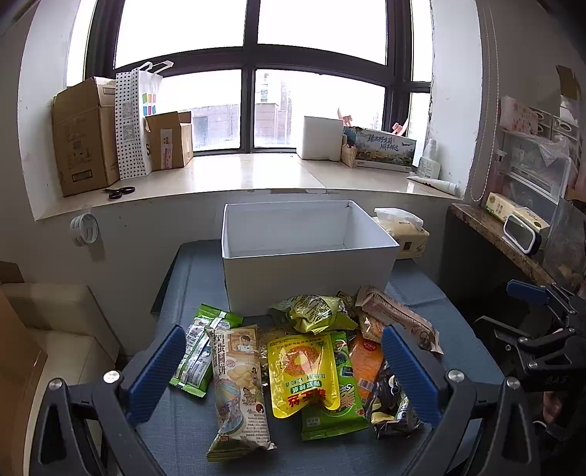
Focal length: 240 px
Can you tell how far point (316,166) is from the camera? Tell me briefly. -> Its depth is about 32.2 in.
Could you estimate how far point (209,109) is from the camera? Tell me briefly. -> Point (209,109) sits about 35.9 in away.
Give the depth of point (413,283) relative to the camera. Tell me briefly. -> About 18.8 in from the camera.
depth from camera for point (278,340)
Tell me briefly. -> 12.2 in.
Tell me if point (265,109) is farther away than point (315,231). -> Yes
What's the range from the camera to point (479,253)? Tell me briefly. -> Around 33.9 in.
